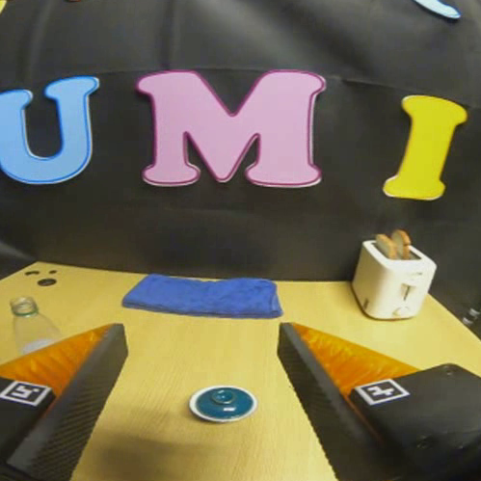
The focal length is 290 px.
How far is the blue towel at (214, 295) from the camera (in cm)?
70.3
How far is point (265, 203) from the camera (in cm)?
61.1
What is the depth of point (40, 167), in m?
0.619
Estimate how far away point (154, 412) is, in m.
0.342
